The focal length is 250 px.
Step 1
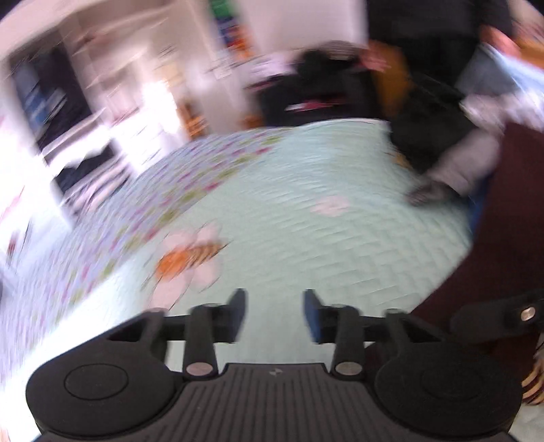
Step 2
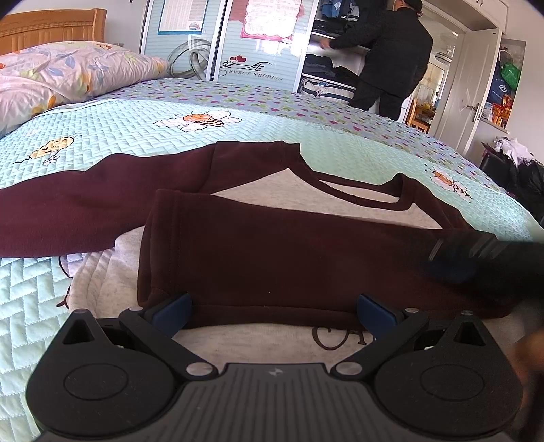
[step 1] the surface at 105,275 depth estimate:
0.405 meters
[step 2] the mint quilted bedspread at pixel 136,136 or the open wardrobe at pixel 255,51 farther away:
the open wardrobe
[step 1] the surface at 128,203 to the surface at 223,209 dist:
0.484 meters
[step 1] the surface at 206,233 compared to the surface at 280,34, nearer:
the surface at 206,233
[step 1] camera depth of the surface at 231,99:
2.206 meters
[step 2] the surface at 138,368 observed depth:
0.054 meters
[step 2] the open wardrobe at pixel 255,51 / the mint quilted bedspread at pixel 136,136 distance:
1.931 meters
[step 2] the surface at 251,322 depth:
0.136 meters
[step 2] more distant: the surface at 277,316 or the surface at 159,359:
the surface at 277,316
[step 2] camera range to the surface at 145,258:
0.148 meters
